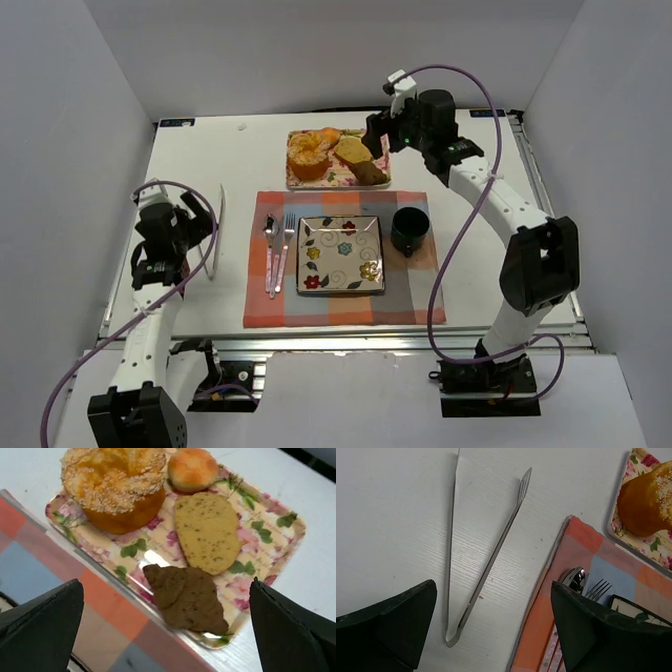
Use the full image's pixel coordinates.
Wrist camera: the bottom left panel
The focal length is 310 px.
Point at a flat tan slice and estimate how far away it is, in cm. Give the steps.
Position in the image: (207, 529)
Edges: (200, 492), (217, 575)
Span in the image = sqrt((217 - 200)^2 + (575 - 492)^2) = 85 px
Real span ≈ 11.1 cm
Depth = focal length * real span / span in the image = 310 * 11.1 / 85 = 40.5 cm
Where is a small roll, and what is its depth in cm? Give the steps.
Position in the image: (192, 468)
Edges: (168, 470), (218, 470)
Span in the image = 218 - 168 = 50 px
Real span ≈ 6.6 cm
Depth = focal length * real span / span in the image = 310 * 6.6 / 50 = 40.9 cm
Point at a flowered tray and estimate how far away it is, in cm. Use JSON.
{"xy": [274, 529], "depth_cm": 41.5}
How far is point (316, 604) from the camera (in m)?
0.39
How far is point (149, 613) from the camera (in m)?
0.37
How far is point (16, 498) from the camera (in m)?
0.43
